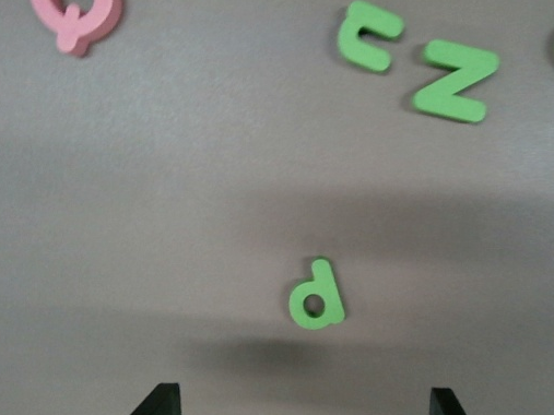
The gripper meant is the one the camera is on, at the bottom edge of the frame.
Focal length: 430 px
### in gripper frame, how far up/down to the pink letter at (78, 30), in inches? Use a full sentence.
The gripper's vertical error to the pink letter at (78, 30), expressed in its own frame, is 5.9 in up.

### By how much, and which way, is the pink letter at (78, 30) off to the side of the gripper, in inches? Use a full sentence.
Measured left/right from the fingertips, the pink letter at (78, 30) sits 3.7 in to the left.

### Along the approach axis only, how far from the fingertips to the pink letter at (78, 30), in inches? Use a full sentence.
Along where the gripper points, the separation between its tips and the pink letter at (78, 30) is 0.8 in.

